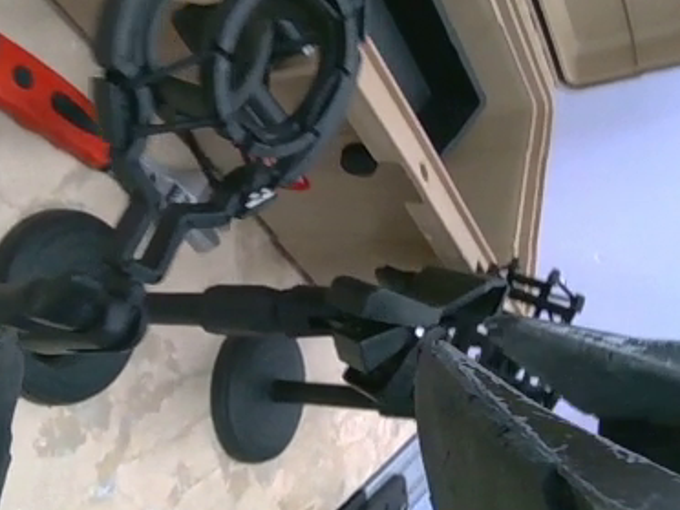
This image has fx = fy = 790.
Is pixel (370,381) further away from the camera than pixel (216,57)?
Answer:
yes
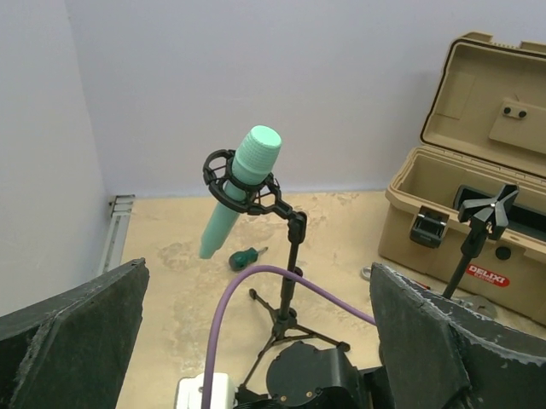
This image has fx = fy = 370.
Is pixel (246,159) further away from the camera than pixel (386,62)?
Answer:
no
